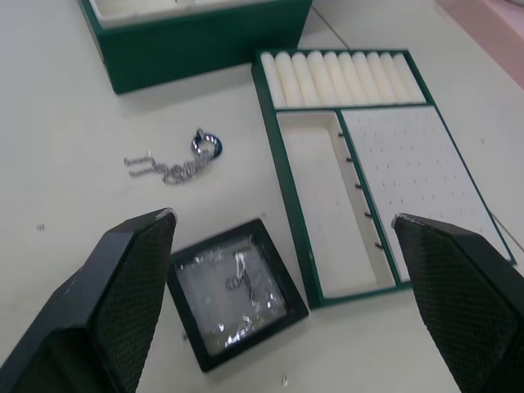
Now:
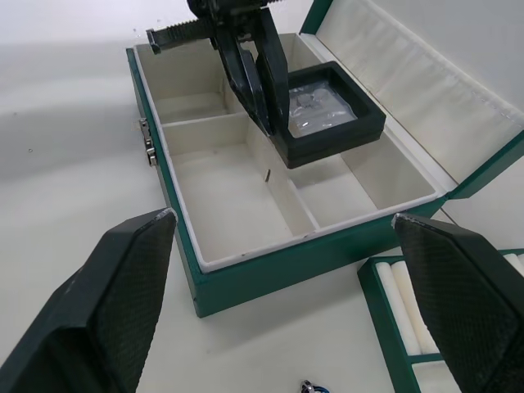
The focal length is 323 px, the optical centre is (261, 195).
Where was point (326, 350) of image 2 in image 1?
[219, 117]
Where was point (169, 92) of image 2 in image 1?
out of view
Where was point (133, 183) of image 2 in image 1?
out of view
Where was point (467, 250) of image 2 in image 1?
on the gripper
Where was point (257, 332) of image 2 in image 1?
[164, 105]
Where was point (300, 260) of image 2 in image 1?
[189, 37]
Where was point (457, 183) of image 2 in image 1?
out of view
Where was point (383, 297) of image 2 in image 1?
[264, 77]
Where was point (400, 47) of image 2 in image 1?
out of view
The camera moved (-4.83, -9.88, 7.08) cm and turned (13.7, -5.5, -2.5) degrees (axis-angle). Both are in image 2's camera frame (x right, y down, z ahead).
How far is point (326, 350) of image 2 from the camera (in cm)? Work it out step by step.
Match in image 1: (219, 117)
Lens distortion: small
Corrected for the turn = (219, 117) rotated by (-13.7, 5.5, 2.5) degrees = (253, 195)
Parallax in y = 195 - 350 = -155 px
Pixels from centre = 195 - 195 = 0 px
Depth = (focal length * move down - pixels from centre * move ahead) / parallax = (323 * (-9.88) - 0 * 7.08) / (-155) = (-3191.24 - 0) / (-155) = -3191.24 / (-155) = 20.6 cm
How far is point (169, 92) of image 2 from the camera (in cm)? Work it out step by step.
Match in image 1: out of view, so can't triangulate
Depth ~ 31.4 cm
